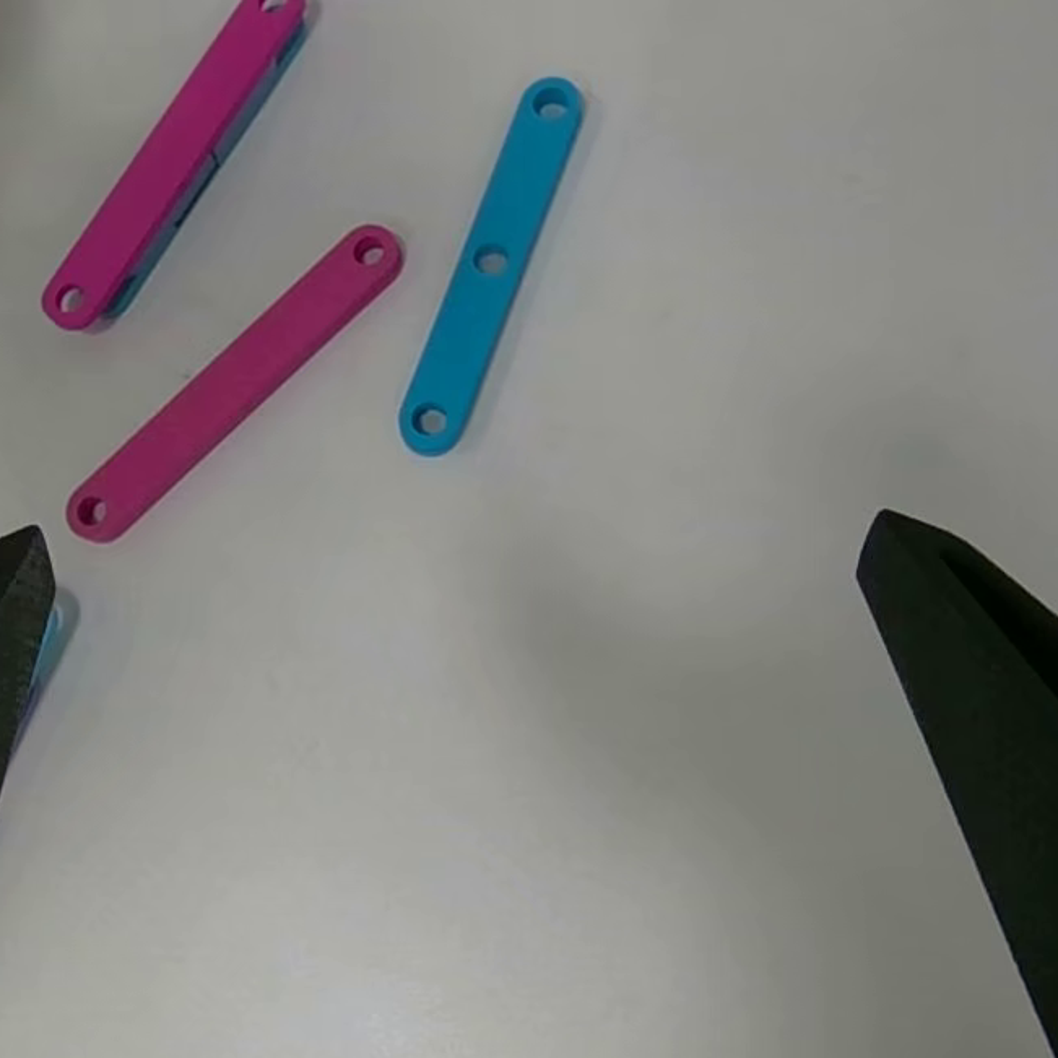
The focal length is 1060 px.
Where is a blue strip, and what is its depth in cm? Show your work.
Pixel: (457, 355)
Endpoints: (420, 454), (562, 80)
Size in the image = sqrt((562 - 420)^2 + (454 - 80)^2) = 400 px
Actual size: about 11.9 cm
Depth = focal length * actual size / size in the image = 1060 * 11.9 / 400 = 31.5 cm
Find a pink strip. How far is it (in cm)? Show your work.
Pixel: (356, 270)
Endpoints: (76, 533), (394, 235)
Size in the image = sqrt((394 - 76)^2 + (533 - 235)^2) = 436 px
Actual size: about 12.8 cm
Depth = focal length * actual size / size in the image = 1060 * 12.8 / 436 = 31.1 cm
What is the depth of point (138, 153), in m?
0.33
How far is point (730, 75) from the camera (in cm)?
30.4
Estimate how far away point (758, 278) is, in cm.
29.1
